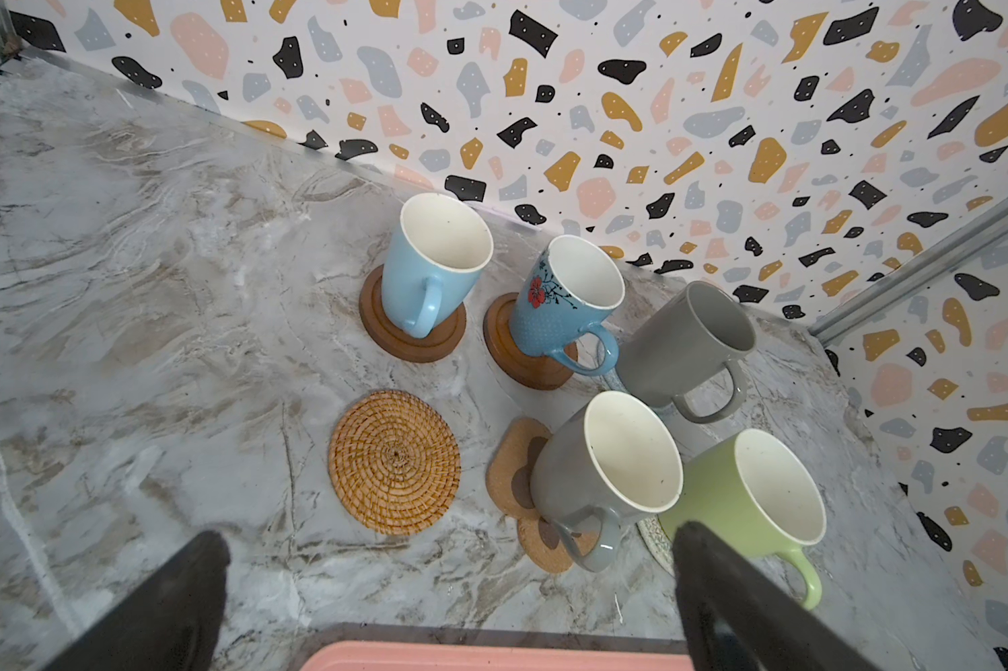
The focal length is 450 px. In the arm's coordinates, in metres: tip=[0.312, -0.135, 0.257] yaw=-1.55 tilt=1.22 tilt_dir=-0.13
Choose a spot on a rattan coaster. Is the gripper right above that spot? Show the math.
Rattan coaster: at (395, 452)
Where the gripper would land: (287, 661)
Error right in the image ≈ 0.054 m
Error up in the image ≈ 0.125 m
Image right, in the arm's axes = (cos(yaw), sin(yaw)) = (cos(-1.55), sin(-1.55)) = (0.021, -1.000)
Image up, in the arm's axes = (-sin(yaw), cos(yaw)) = (1.000, 0.021)
Move = error right · image right + error up · image up = 0.054 · (0.021, -1.000) + 0.125 · (1.000, 0.021) = (0.126, -0.051) m
Goal = tip + move = (0.312, -0.135) + (0.126, -0.051) = (0.438, -0.186) m
Distance to move = √(0.126² + (-0.051)²) = 0.136 m
Lined up (within 0.02 m)? 0.136 ≥ 0.02, so no
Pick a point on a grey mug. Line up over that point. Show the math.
Grey mug: at (695, 340)
Where the gripper would land: (287, 661)
Error right in the image ≈ 0.306 m
Error up in the image ≈ 0.225 m
Image right, in the arm's axes = (cos(yaw), sin(yaw)) = (cos(-1.55), sin(-1.55)) = (0.021, -1.000)
Image up, in the arm's axes = (-sin(yaw), cos(yaw)) = (1.000, 0.021)
Move = error right · image right + error up · image up = 0.306 · (0.021, -1.000) + 0.225 · (1.000, 0.021) = (0.231, -0.301) m
Goal = tip + move = (0.312, -0.135) + (0.231, -0.301) = (0.543, -0.436) m
Distance to move = √(0.231² + (-0.301)²) = 0.379 m
Lined up before moving (within 0.02 m)? 0.379 ≥ 0.02, so no
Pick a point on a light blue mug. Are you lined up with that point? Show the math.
Light blue mug: at (439, 237)
Where the gripper would land: (287, 661)
Error right in the image ≈ 0.058 m
Error up in the image ≈ 0.278 m
Image right, in the arm's axes = (cos(yaw), sin(yaw)) = (cos(-1.55), sin(-1.55)) = (0.021, -1.000)
Image up, in the arm's axes = (-sin(yaw), cos(yaw)) = (1.000, 0.021)
Move = error right · image right + error up · image up = 0.058 · (0.021, -1.000) + 0.278 · (1.000, 0.021) = (0.279, -0.052) m
Goal = tip + move = (0.312, -0.135) + (0.279, -0.052) = (0.591, -0.187) m
Distance to move = √(0.279² + (-0.052)²) = 0.284 m
Lined up (within 0.02 m)? 0.284 ≥ 0.02, so no
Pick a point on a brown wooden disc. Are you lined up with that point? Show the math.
Brown wooden disc: at (412, 349)
Where the gripper would land: (287, 661)
Error right in the image ≈ 0.061 m
Error up in the image ≈ 0.214 m
Image right, in the arm's axes = (cos(yaw), sin(yaw)) = (cos(-1.55), sin(-1.55)) = (0.021, -1.000)
Image up, in the arm's axes = (-sin(yaw), cos(yaw)) = (1.000, 0.021)
Move = error right · image right + error up · image up = 0.061 · (0.021, -1.000) + 0.214 · (1.000, 0.021) = (0.215, -0.057) m
Goal = tip + move = (0.312, -0.135) + (0.215, -0.057) = (0.527, -0.192) m
Distance to move = √(0.215² + (-0.057)²) = 0.222 m
Lined up (within 0.02 m)? 0.222 ≥ 0.02, so no
